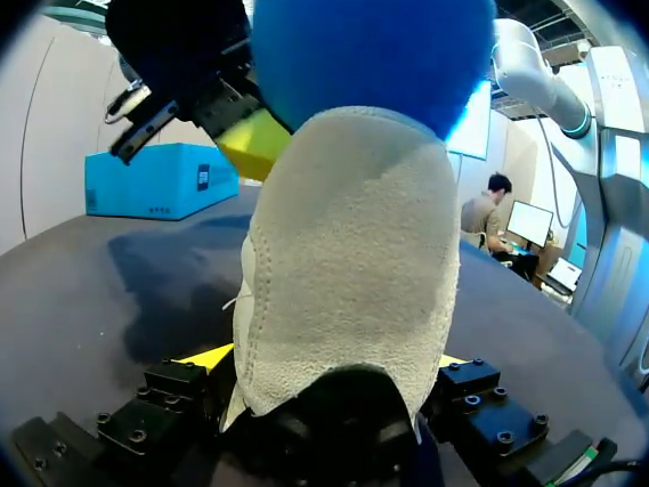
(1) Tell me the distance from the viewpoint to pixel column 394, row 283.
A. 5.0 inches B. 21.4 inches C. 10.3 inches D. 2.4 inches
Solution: D
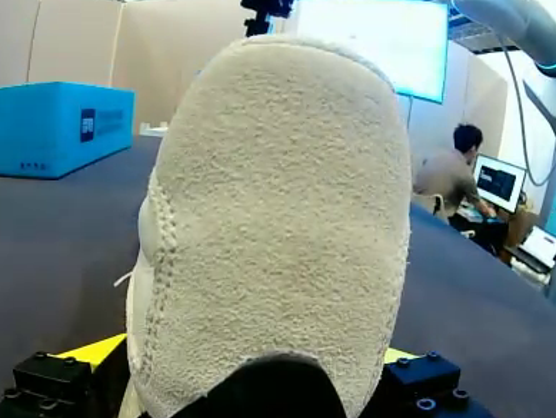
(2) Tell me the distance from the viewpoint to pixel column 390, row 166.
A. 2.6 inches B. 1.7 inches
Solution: A
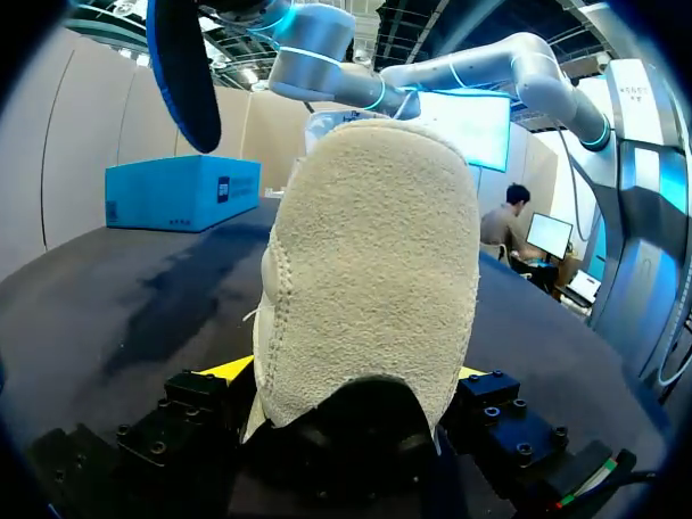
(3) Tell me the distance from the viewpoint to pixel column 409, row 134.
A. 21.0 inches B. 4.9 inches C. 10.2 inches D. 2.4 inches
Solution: D
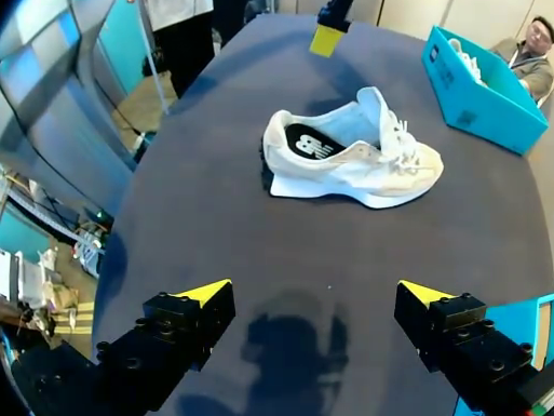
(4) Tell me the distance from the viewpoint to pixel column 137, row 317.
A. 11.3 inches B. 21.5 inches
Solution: A
